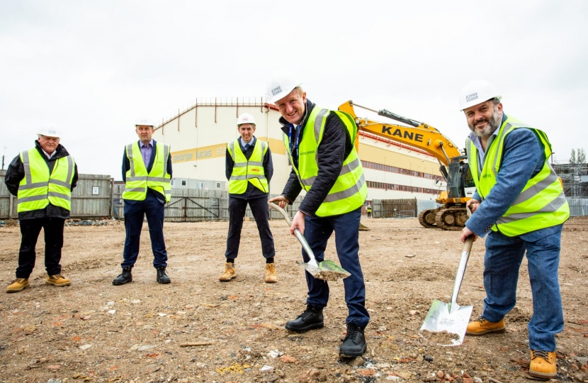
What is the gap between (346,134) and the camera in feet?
8.72

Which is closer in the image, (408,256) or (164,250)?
(164,250)

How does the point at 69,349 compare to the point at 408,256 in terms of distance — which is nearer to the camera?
the point at 69,349

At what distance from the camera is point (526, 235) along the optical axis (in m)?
2.47

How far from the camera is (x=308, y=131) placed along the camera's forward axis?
8.86 feet

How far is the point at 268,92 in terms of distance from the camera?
2.78m

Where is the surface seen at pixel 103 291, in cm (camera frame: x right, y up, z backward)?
(-213, -112, -427)

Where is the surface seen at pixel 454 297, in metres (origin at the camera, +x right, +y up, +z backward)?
(1.10, -0.73, -2.62)

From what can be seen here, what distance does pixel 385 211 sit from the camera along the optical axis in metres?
33.3

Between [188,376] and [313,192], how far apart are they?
54.0 inches

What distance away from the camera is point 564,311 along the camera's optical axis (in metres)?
3.53

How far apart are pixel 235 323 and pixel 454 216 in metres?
12.0

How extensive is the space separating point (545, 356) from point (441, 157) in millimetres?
12448

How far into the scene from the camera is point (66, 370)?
2.37 metres

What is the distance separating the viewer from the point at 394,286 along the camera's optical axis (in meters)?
4.51

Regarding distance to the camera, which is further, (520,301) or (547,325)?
(520,301)

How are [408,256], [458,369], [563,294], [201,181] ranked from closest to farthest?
[458,369], [563,294], [408,256], [201,181]

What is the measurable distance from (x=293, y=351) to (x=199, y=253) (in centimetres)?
522

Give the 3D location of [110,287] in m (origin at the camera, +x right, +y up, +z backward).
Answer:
(-2.13, -1.12, -4.45)

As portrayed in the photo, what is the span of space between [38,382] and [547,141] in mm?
3453

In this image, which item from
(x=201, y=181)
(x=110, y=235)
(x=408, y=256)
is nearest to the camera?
(x=408, y=256)

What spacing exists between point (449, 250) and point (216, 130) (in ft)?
83.9

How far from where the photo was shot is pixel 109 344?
9.12ft
